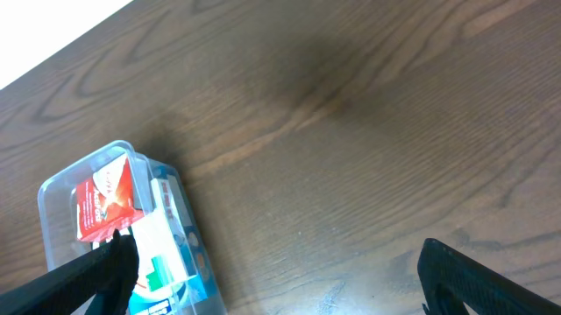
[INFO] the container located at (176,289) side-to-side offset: 112 mm left
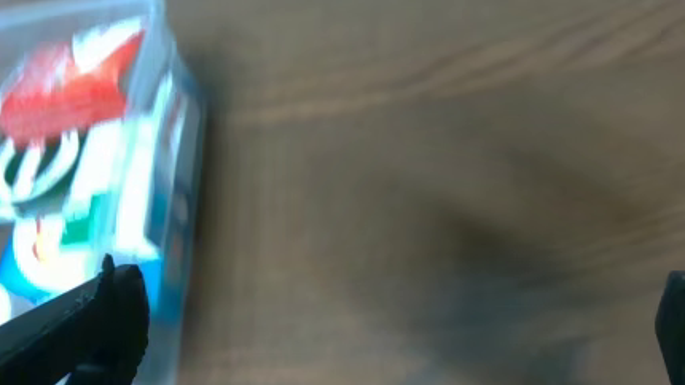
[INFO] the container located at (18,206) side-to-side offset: 229 mm left
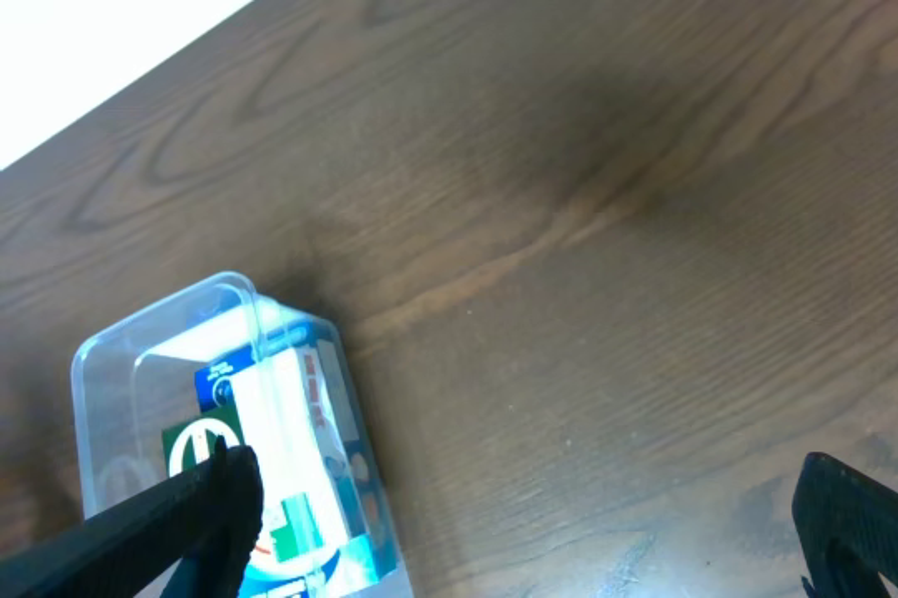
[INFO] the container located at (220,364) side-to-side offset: 208 mm left
